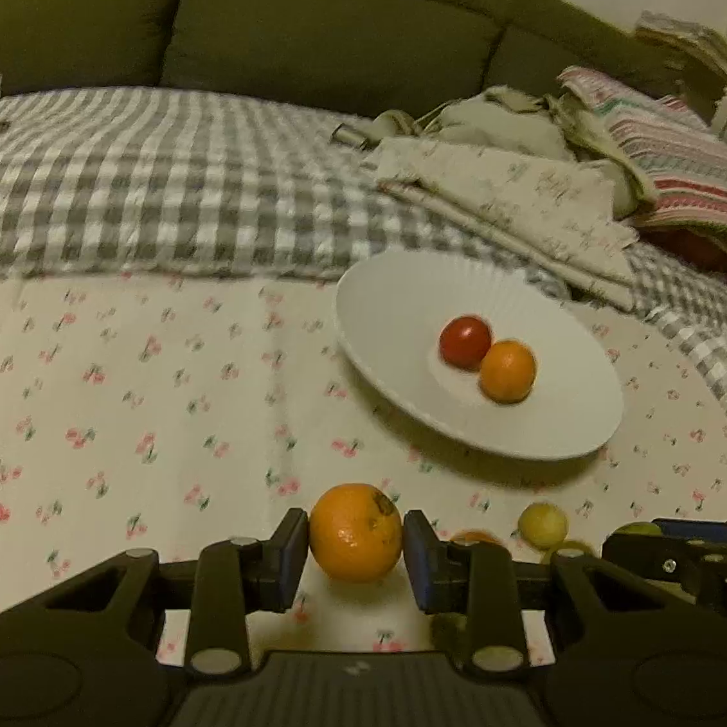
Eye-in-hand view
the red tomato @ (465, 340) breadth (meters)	0.034
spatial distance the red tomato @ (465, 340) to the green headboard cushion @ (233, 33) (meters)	0.711
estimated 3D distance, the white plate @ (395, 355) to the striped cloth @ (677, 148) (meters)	0.612
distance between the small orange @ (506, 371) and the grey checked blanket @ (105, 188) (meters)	0.337
